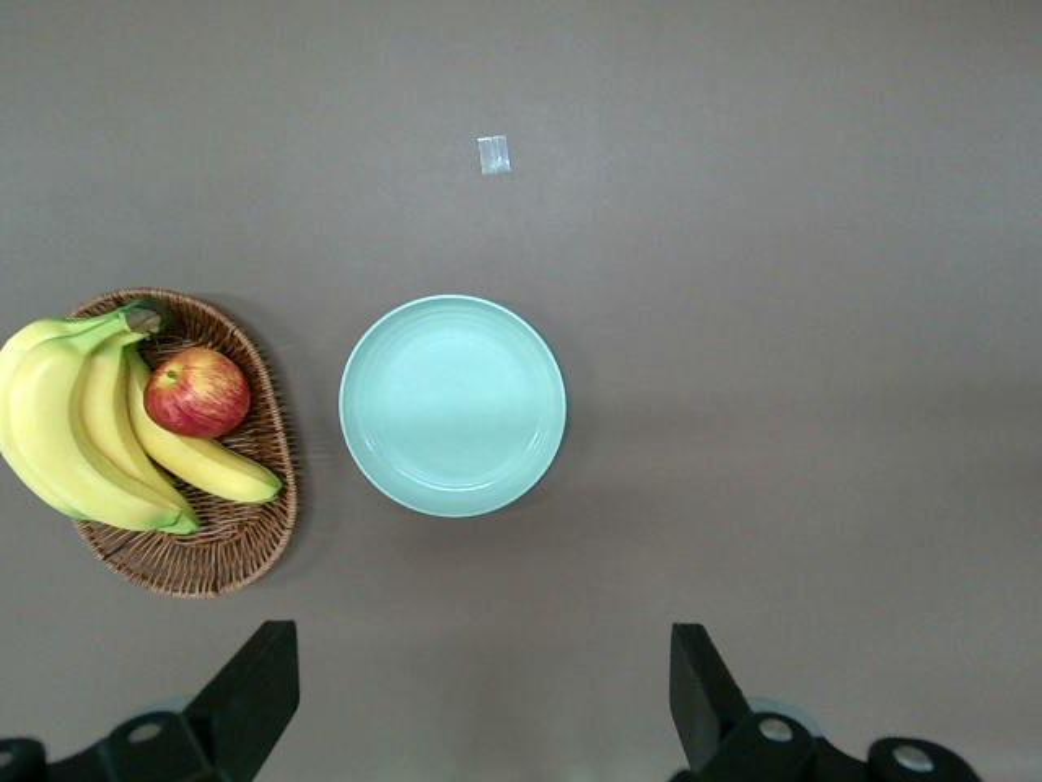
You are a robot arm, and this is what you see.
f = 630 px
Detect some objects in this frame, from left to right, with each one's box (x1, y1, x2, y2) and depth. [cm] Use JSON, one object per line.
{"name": "yellow banana bunch", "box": [0, 298, 282, 534], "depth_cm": 47.4}
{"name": "brown wicker basket", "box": [70, 288, 298, 598], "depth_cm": 58.5}
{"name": "red apple", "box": [143, 347, 251, 438], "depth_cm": 49.1}
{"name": "turquoise plate", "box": [340, 295, 567, 518], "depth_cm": 57.1}
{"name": "clear tape piece", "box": [477, 135, 510, 176], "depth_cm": 53.4}

